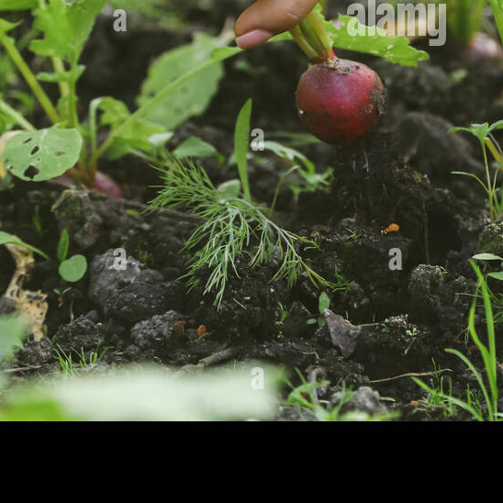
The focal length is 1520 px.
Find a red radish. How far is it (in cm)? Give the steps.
Location: (340, 100)
Edge pixels: (297, 90), (384, 110)
Apparent span = √((384 - 297)² + (110 - 90)²) = 89 px
Real span ≈ 3.5 cm
Distance = focal length · real span / apparent span = 1520 · 3.5 / 89 = 59.8 cm
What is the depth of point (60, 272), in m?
0.602
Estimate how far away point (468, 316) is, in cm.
56.1
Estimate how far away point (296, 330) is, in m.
0.567
